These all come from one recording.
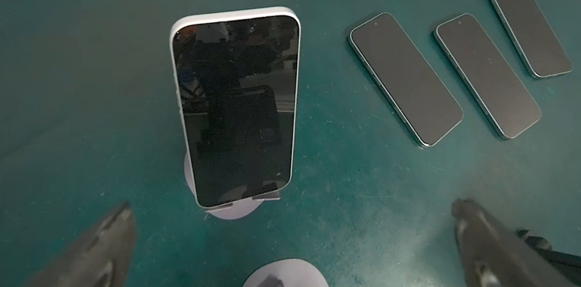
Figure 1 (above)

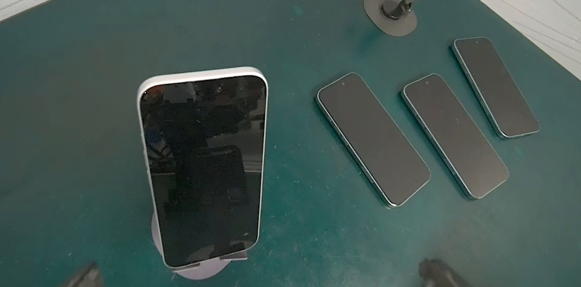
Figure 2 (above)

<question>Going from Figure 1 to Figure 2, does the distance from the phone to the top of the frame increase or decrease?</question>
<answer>increase</answer>
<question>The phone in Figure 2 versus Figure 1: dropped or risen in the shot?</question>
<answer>dropped</answer>
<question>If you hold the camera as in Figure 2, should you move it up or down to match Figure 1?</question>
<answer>down</answer>
